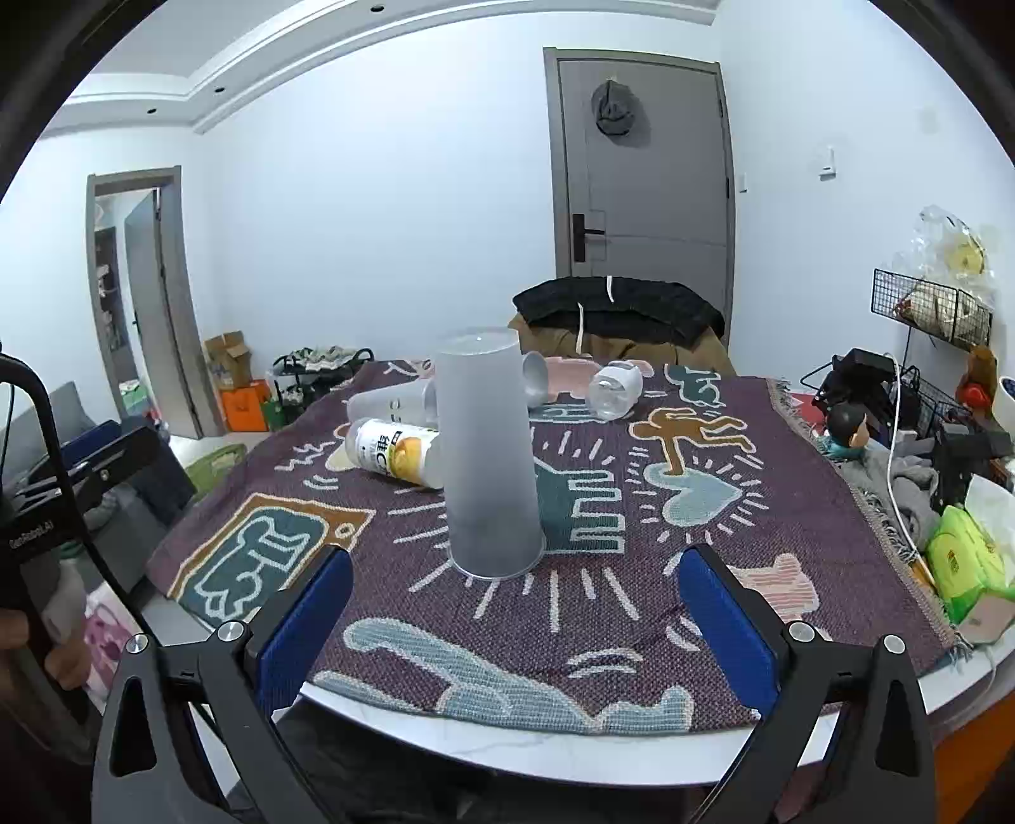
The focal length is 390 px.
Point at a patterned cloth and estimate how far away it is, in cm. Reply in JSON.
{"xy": [590, 642], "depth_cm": 24.1}
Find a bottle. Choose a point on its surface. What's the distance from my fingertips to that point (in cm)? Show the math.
Where the fingertips would meet: at (517, 543), depth: about 12.9 cm
Bottle: at (396, 450), depth: about 39.8 cm
Ahead = object depth - fingertip depth = 39.8 - 12.9 = 26.9 cm
Right of the fingertips: about -12.4 cm
Down from the fingertips: about -2.2 cm
Straight-line distance = sqrt(ahead^2 + right^2 + down^2) = sqrt(26.9^2 + (-12.4)^2 + (-2.2)^2) = 29.7 cm
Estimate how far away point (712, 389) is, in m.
0.607
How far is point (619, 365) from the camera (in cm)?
57.3
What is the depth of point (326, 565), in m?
0.093
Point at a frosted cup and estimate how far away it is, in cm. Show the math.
Location: (495, 533)
Edges: (442, 458), (532, 450)
Size in pixels = sqrt((532 - 442)^2 + (458 - 450)^2) = 90 px
Real size: about 6.4 cm
Depth = focal length * real size / size in pixels = 390 * 6.4 / 90 = 27.7 cm
